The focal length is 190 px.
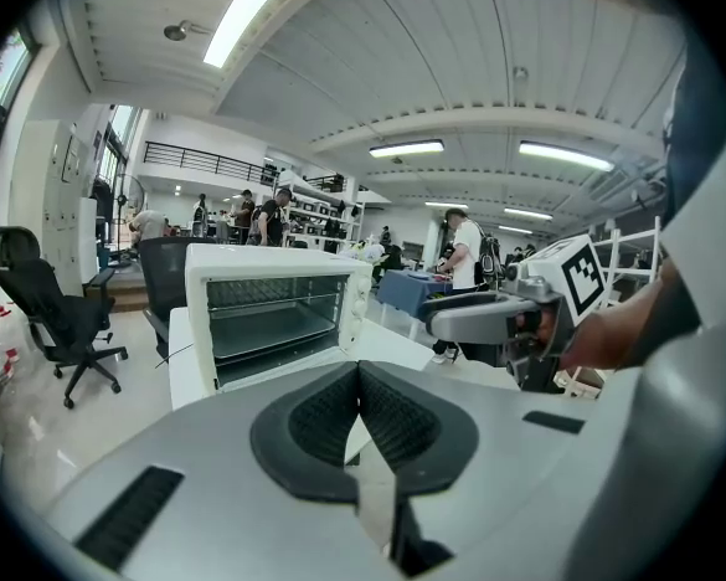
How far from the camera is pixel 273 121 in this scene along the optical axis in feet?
7.112

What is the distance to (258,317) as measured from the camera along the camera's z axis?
0.500m

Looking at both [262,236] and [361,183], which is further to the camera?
[361,183]

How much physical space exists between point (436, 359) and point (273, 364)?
185.1 cm

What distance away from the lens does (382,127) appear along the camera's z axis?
84.97 inches

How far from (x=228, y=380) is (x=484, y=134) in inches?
136.15

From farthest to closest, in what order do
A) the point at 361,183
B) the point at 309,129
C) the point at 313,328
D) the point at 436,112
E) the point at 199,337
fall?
1. the point at 361,183
2. the point at 309,129
3. the point at 436,112
4. the point at 313,328
5. the point at 199,337

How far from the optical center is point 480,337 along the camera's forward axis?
162 mm

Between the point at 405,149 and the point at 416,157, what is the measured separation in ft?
3.361

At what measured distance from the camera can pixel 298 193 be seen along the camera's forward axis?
295.9 cm

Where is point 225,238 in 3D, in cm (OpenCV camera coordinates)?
(-266.9, -96.1, 303.9)

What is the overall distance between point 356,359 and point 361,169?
4769 mm

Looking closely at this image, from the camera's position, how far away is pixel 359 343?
61.8cm

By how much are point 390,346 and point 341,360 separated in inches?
7.52

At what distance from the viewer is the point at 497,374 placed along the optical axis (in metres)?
1.742

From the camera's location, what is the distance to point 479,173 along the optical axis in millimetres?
3088

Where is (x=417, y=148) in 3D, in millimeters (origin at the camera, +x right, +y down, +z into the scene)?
(786, -1989, 2165)

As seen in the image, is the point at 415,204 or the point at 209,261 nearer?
the point at 209,261

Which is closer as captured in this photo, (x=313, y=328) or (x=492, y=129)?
(x=313, y=328)

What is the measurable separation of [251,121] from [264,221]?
6.519 ft

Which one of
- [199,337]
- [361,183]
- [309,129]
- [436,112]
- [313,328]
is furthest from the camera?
[361,183]

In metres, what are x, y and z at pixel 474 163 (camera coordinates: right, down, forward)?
(2.119, -2.343, 2.756)

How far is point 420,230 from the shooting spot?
15.688 feet
